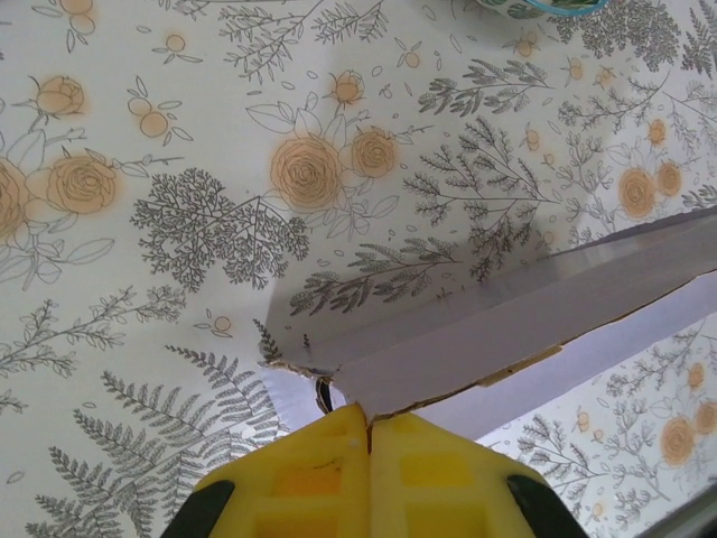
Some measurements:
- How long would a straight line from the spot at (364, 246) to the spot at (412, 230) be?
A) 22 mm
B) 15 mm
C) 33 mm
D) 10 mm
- C
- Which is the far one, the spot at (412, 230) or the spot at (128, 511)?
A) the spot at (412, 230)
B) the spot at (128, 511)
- A
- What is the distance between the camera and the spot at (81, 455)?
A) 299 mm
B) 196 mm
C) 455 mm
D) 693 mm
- B
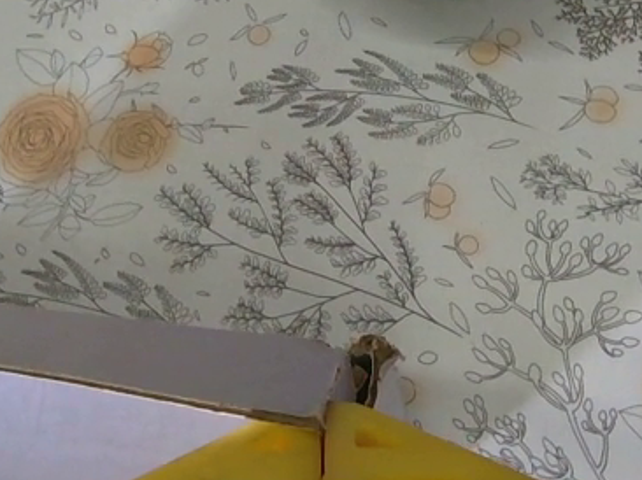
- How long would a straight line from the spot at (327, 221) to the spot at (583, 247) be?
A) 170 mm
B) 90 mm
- B
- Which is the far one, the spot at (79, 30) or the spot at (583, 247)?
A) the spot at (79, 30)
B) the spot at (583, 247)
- A
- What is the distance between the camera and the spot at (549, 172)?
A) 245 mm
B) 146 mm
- A
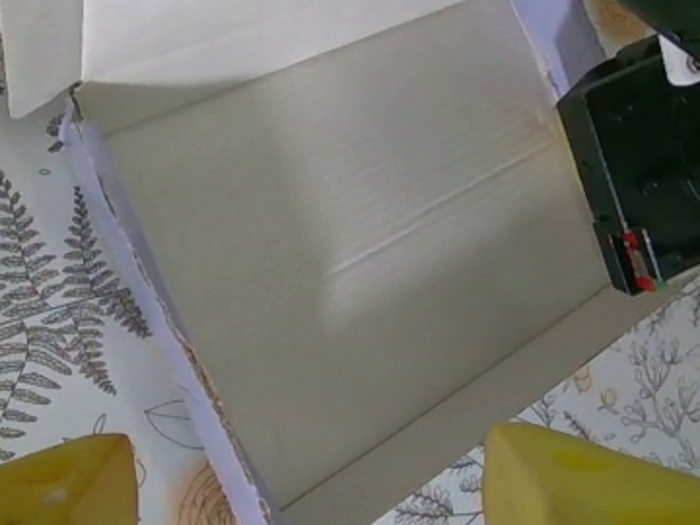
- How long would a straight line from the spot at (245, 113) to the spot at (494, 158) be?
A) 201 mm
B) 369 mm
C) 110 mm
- C
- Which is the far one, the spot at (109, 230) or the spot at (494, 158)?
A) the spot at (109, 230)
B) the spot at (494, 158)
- B
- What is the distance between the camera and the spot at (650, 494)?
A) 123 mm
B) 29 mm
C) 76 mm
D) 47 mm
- C
